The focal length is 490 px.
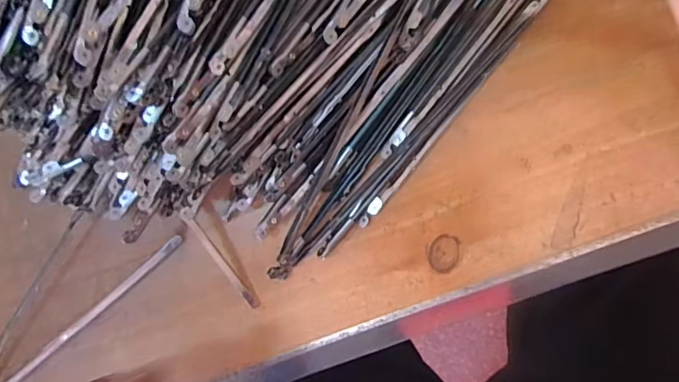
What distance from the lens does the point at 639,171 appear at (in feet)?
0.799

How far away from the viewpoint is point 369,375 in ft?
1.339

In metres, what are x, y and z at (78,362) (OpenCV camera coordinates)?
(-0.158, 0.104, 0.305)

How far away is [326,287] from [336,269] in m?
0.013

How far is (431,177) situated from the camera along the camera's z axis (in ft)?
0.852

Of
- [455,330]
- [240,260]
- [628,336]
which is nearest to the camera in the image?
[240,260]

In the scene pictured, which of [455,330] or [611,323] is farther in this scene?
[455,330]

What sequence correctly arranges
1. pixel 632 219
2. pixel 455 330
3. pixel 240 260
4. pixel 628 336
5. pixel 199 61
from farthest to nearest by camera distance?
pixel 455 330 → pixel 628 336 → pixel 240 260 → pixel 632 219 → pixel 199 61

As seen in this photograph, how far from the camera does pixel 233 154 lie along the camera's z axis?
0.769ft

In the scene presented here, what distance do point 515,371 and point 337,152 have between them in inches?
10.18

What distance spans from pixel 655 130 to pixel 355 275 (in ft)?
0.556

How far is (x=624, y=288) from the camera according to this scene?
38.9 centimetres

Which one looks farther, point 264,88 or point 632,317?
point 632,317

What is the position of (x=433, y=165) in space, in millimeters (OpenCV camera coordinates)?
(50, -14, 258)

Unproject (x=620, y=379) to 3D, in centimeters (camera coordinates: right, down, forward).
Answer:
(21.7, 14.6, 37.6)

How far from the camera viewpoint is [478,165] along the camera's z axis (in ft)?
0.840

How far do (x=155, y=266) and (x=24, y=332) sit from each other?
0.097 m

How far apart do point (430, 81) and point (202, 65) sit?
0.364 feet

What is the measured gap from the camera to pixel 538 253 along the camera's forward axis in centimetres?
25.6

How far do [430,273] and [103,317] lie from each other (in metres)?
0.193

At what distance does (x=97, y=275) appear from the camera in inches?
11.76

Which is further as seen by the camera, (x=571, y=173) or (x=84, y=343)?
(x=84, y=343)

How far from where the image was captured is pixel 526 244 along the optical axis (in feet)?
0.842
